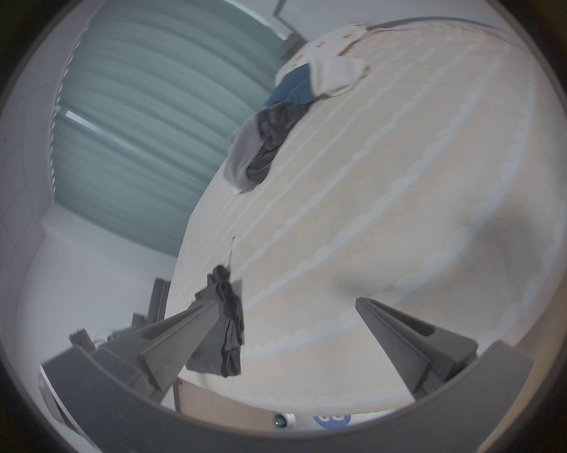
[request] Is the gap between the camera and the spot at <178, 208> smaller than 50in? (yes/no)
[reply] No
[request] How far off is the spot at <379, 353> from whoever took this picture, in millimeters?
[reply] It's about 88mm away.
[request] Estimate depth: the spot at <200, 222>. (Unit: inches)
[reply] That's 34.7in.
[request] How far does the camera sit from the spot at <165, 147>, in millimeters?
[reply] That's 1199mm.
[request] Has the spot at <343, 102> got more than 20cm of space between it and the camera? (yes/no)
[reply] Yes
